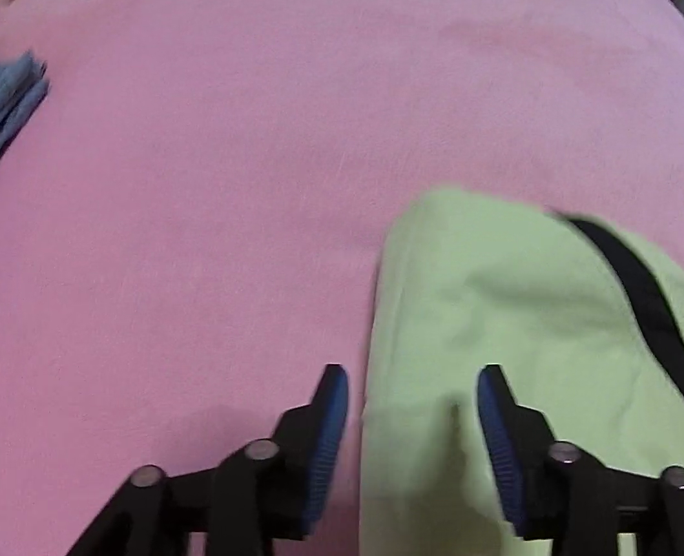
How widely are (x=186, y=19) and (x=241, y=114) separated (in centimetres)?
18.7

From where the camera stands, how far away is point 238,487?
2.78 inches

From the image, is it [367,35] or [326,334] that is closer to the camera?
[326,334]

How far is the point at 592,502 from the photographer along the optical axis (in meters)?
0.055

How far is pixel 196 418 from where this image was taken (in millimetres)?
163

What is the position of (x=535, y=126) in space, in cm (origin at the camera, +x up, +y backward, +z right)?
(11.5, -25.8, 14.2)

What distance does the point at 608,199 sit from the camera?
0.233 m

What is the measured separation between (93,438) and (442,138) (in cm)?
26.6

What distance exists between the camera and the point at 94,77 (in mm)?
280

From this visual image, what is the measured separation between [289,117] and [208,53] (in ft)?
0.397

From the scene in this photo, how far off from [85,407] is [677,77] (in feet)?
2.261

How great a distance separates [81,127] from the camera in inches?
9.88

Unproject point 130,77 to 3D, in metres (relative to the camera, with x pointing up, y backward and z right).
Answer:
(0.166, -0.276, -0.189)

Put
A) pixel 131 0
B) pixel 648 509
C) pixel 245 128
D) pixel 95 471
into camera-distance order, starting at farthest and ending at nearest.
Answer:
pixel 131 0 > pixel 245 128 > pixel 95 471 > pixel 648 509

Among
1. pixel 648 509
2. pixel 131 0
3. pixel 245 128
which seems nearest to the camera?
pixel 648 509

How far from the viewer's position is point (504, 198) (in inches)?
8.85

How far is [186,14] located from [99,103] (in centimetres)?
14.3

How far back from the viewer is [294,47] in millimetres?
288

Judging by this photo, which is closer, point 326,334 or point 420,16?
point 326,334

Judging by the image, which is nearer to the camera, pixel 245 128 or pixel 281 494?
pixel 281 494

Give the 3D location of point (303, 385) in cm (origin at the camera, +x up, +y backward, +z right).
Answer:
(-4.7, -17.2, -1.8)

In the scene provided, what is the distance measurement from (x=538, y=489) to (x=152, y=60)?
38.3cm

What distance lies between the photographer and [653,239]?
0.220 metres
